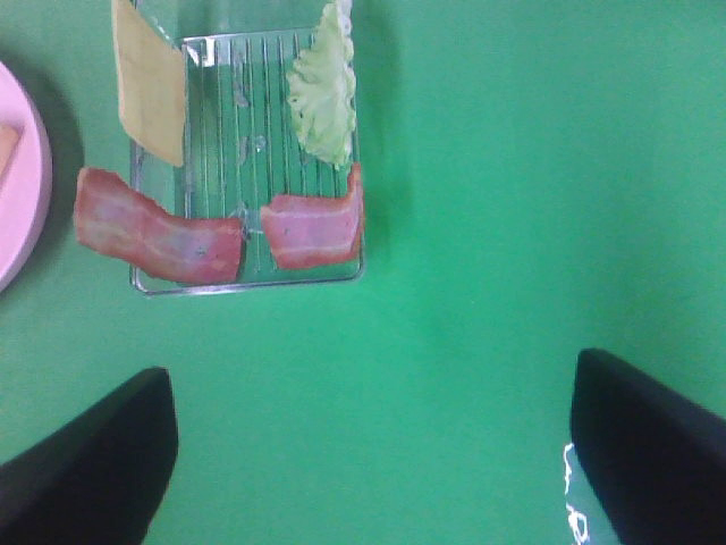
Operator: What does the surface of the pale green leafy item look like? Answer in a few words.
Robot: Wrinkled and ruffled
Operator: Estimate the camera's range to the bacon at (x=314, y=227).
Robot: 36.8 centimetres
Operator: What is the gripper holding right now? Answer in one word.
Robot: Nothing
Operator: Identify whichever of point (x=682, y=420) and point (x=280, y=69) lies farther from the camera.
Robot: Point (x=280, y=69)
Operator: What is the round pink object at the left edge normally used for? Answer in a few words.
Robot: Holding or serving food
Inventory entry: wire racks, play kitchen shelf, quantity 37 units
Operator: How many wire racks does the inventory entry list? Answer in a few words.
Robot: 37 units
